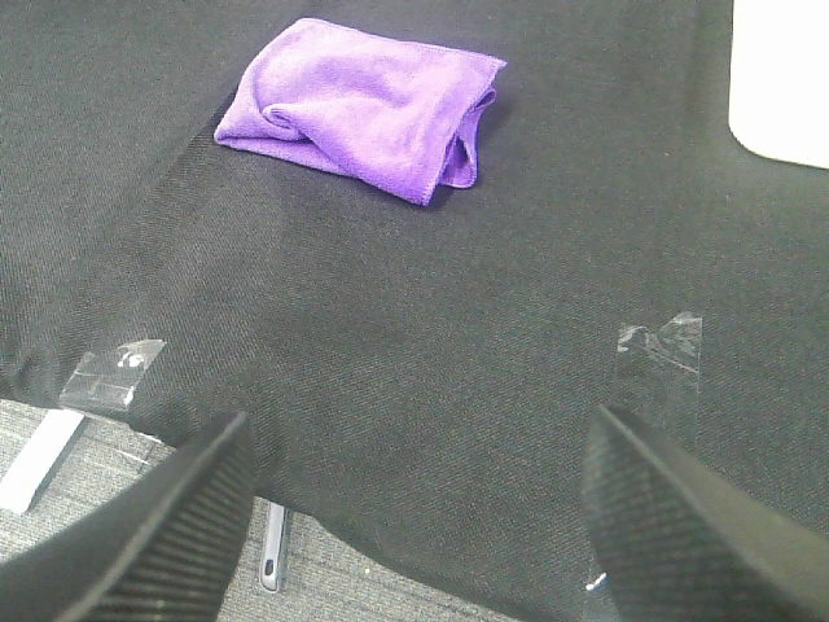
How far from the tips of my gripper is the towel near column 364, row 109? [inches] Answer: 15
